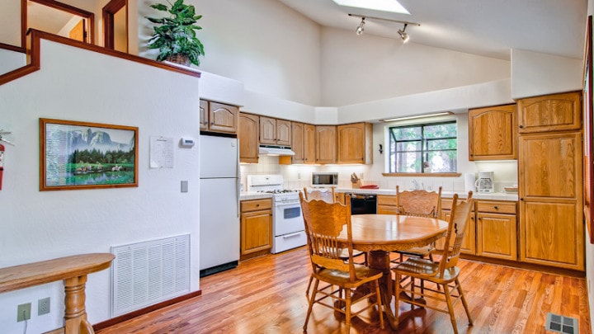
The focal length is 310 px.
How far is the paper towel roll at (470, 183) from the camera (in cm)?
440.0
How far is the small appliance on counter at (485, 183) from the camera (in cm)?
426.6
